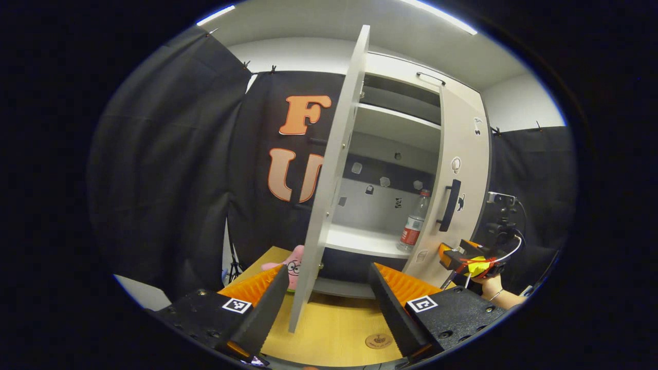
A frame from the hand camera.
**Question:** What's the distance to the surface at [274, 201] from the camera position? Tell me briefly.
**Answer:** The camera sees the surface at [274, 201] at a depth of 90.5 cm.

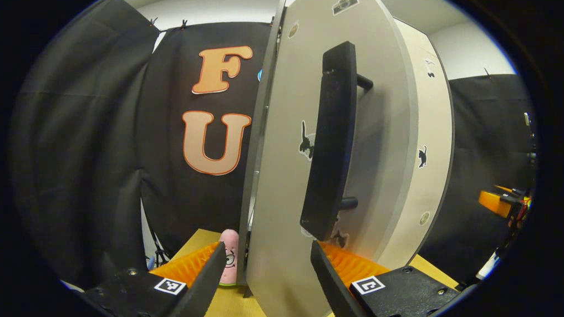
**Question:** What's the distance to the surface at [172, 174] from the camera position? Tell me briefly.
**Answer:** The camera sees the surface at [172, 174] at a depth of 74.4 cm.

